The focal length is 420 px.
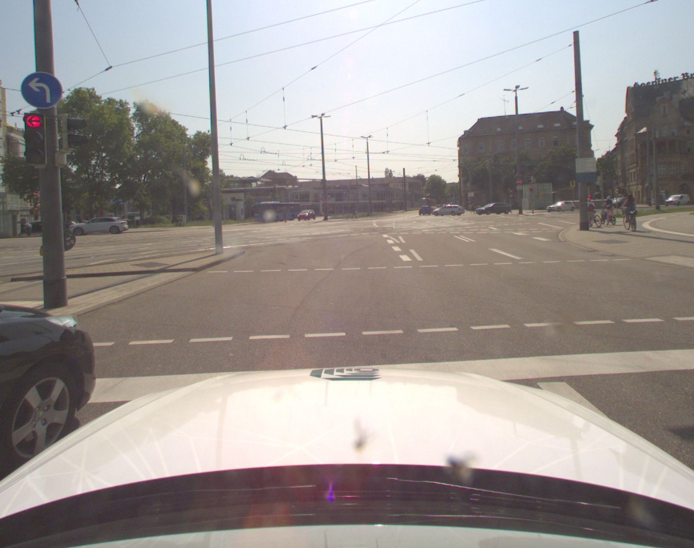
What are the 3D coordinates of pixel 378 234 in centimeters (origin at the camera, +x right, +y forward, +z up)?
(169, 2285, 213)

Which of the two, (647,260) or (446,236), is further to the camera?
(446,236)

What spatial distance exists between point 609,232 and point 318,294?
689 inches

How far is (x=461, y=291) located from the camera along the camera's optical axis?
781cm

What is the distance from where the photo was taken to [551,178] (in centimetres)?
7491

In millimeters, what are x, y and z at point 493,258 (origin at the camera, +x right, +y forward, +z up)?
(4391, 12864, 503)

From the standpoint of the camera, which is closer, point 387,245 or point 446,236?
point 387,245

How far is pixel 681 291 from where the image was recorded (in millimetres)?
7599

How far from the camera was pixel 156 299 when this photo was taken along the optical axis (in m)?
7.67

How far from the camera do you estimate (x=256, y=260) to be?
518 inches

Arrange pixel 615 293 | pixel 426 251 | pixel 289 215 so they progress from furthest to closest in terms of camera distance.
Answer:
pixel 289 215 → pixel 426 251 → pixel 615 293

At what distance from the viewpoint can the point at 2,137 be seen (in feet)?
205

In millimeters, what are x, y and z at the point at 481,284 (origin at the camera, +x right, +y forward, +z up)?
(2648, 8579, -178)

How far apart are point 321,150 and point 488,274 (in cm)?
4725

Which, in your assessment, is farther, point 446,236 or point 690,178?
point 690,178

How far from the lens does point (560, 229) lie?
23620 mm

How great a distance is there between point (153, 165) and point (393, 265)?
58842 mm

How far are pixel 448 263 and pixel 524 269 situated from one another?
210cm

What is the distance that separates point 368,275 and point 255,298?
3.31m

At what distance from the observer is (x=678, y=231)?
1785 cm

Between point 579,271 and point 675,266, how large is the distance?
2.68 metres

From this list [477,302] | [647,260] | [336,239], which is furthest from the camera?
[336,239]

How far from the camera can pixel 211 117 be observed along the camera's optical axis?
13.7m
